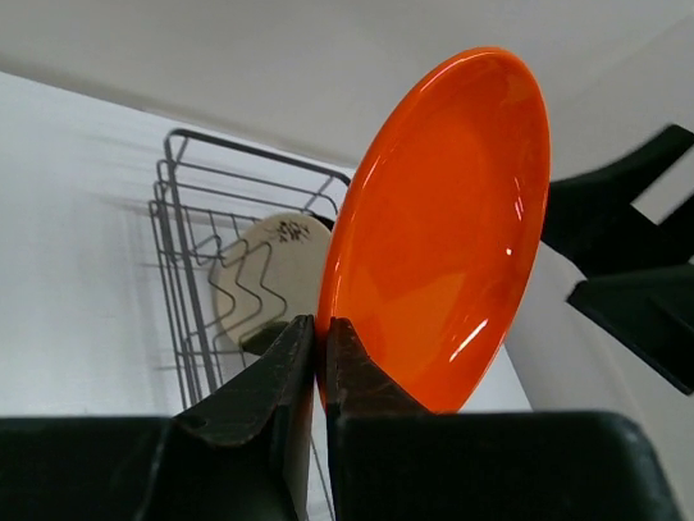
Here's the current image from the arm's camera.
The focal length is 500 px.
Question: What's the depth to the point at (110, 243)?
A: 49.1 centimeters
B: 96.6 centimeters
Answer: A: 49.1 centimeters

Question: Please tell me whether the point at (415, 210) or the point at (223, 17) is farther from the camera.
A: the point at (415, 210)
B: the point at (223, 17)
Answer: B: the point at (223, 17)

Question: Which has the lower depth value, the point at (64, 151) or the point at (192, 147)?
A: the point at (64, 151)
B: the point at (192, 147)
Answer: A: the point at (64, 151)

Question: Which is closest to the camera between the point at (649, 261) and the point at (208, 32)?
A: the point at (208, 32)
B: the point at (649, 261)
Answer: B: the point at (649, 261)

Question: Give an estimate of the distance between the point at (208, 32) and the point at (110, 243).
A: 5.9 centimeters
B: 53.6 centimeters
C: 12.4 centimeters
D: 25.8 centimeters
Answer: D: 25.8 centimeters

